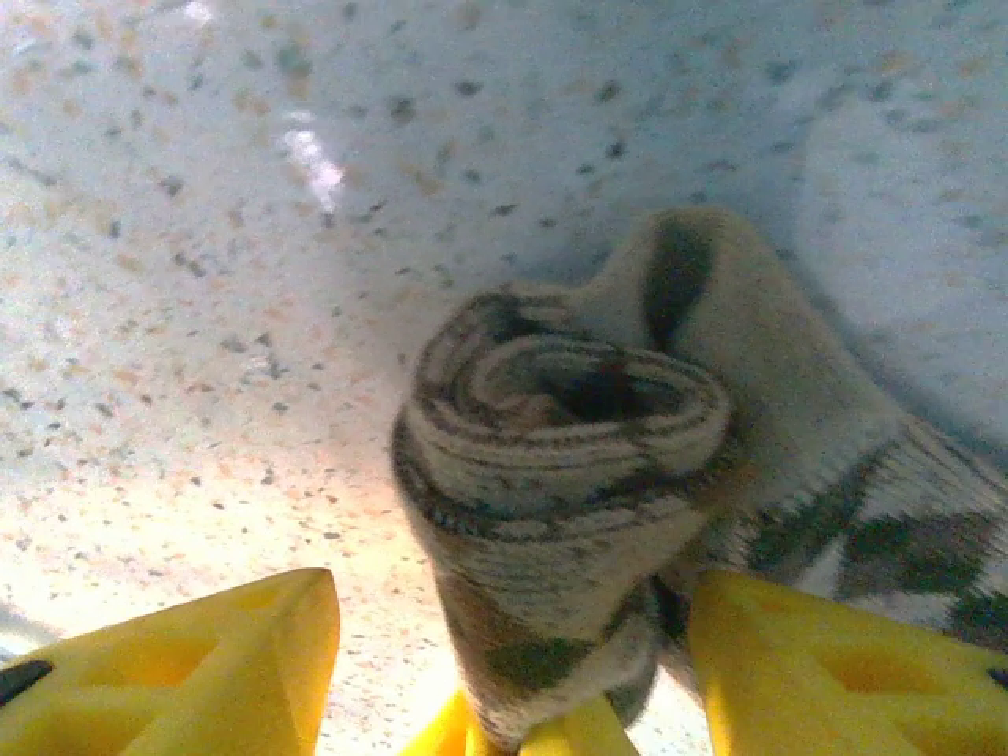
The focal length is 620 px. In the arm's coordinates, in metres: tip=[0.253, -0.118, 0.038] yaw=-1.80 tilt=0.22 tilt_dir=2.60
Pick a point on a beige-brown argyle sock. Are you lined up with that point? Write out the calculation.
Beige-brown argyle sock: at (567, 457)
Where the gripper would land: (523, 462)
Error right in the picture ≈ 0.006 m
Error up in the picture ≈ 0.036 m
Picture right, in the arm's axes = (cos(yaw), sin(yaw)) = (cos(-1.80), sin(-1.80)) = (-0.227, -0.974)
Picture up, in the arm's axes = (-sin(yaw), cos(yaw)) = (0.974, -0.227)
Move = error right × picture right + error up × picture up = 0.006 × (-0.227, -0.974) + 0.036 × (0.974, -0.227) = (0.034, -0.014) m
Target = tip + move = (0.253, -0.118) + (0.034, -0.014) = (0.287, -0.132) m
Length of the move = √(0.034² + (-0.014)²) = 0.037 m
Lined up (within 0.02 m)? 0.037 ≥ 0.02, so no
